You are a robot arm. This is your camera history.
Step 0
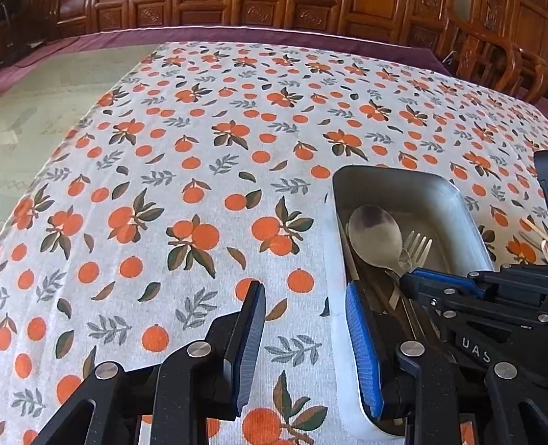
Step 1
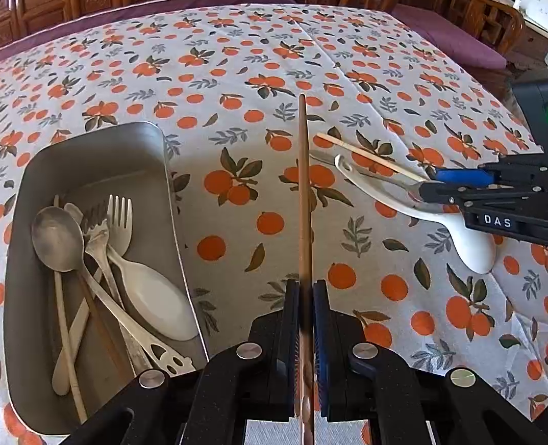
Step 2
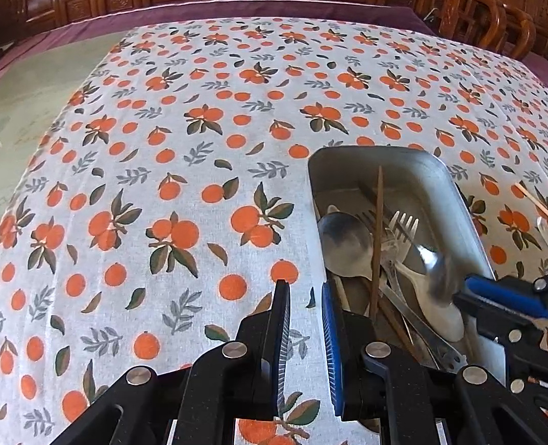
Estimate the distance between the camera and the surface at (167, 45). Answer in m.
0.479 metres
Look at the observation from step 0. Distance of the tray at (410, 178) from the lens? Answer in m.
0.262 metres
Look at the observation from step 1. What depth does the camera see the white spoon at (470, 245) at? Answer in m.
0.217 metres
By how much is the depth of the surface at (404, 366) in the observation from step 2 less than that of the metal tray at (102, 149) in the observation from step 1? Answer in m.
0.159 metres
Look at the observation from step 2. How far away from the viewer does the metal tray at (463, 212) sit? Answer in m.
0.212 metres
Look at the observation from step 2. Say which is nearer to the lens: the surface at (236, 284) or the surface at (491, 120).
the surface at (236, 284)
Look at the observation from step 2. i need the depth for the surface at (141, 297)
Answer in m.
0.226 metres
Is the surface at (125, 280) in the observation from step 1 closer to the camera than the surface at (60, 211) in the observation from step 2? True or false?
true
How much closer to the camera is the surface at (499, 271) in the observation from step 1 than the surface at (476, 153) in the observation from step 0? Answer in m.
0.165 metres
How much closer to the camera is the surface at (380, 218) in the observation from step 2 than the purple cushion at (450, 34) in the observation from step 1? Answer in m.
0.645 metres
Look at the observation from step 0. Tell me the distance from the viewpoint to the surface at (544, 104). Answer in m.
0.935 metres
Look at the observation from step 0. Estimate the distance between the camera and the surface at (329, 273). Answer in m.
0.230 metres
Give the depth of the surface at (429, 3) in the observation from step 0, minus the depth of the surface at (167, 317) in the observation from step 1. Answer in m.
0.777 metres
